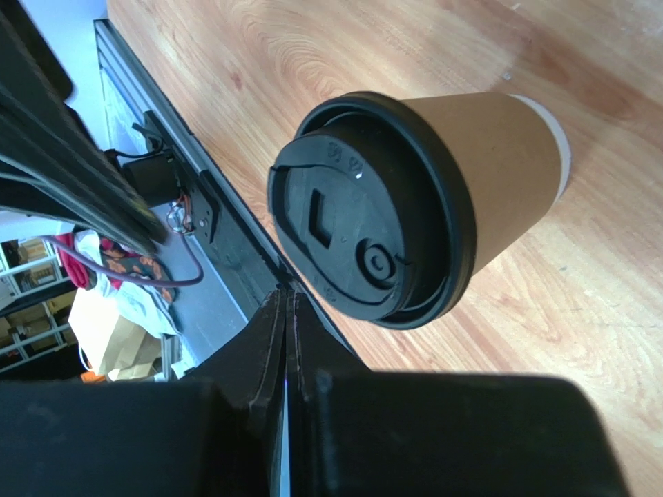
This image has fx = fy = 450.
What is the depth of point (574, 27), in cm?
16.7
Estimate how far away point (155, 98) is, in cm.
59.7
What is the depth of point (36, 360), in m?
4.274
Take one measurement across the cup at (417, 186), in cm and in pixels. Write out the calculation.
Actual span ≈ 7.4 cm
Endpoints: (330, 100), (491, 259)
Span in the image = sqrt((491 - 330)^2 + (259 - 100)^2) = 226 px
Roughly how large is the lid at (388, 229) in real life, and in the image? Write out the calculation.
Actual span ≈ 8.4 cm
Endpoints: (305, 119), (448, 309)
Span in the image = sqrt((448 - 305)^2 + (309 - 119)^2) = 238 px
